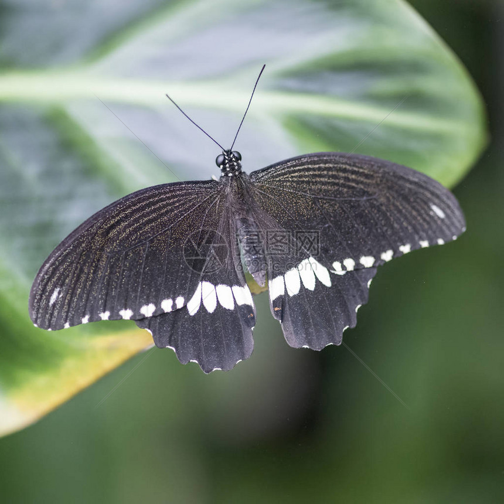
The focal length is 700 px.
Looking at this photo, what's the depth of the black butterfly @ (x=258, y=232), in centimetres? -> 14.8 cm.
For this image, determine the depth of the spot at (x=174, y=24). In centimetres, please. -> 16.0 cm.
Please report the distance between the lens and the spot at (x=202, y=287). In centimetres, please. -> 14.5 cm.
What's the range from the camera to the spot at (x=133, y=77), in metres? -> 0.159 m.
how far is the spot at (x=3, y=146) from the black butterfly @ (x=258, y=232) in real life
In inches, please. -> 2.4 in.
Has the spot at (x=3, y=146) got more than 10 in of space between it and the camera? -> No.
